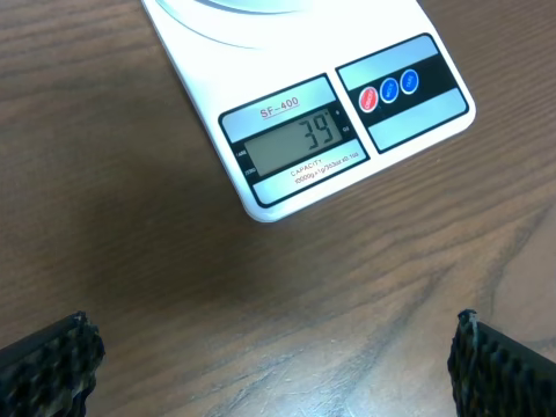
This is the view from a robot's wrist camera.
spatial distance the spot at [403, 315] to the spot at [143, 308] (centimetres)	13.6
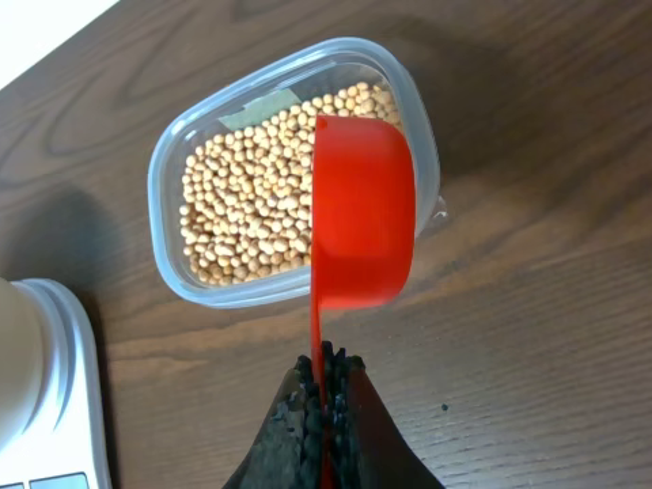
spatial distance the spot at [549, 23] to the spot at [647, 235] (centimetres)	12.8
